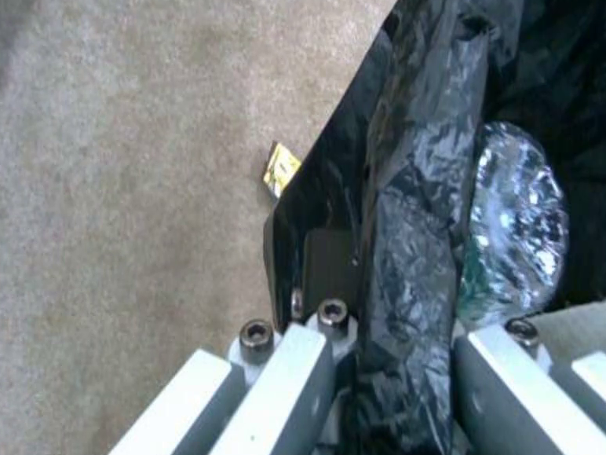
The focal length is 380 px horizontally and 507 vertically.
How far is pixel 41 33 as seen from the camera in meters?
0.552

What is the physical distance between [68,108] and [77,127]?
0.081 ft

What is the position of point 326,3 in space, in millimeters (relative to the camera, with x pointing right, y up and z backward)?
(45, 323, -726)

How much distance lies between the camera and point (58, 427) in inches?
17.80

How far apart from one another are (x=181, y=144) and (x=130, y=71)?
4.39 inches

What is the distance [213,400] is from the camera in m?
0.077

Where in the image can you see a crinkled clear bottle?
[514,230]

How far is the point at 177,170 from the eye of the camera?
56.5 centimetres

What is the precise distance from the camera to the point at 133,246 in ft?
1.717

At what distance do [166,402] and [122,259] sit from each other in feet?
1.602

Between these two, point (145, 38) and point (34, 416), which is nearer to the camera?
point (34, 416)

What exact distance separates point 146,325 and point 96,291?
0.069 m

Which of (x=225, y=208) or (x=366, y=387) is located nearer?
(x=366, y=387)

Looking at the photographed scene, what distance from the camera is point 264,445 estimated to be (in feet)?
0.212

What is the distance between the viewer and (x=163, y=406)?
0.074 metres

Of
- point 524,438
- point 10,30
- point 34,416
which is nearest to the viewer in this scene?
point 524,438

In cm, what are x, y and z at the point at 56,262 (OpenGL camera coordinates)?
(-30.8, -3.2, -49.2)

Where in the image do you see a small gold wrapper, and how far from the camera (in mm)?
[281, 170], 600 mm

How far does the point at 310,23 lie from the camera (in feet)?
2.308
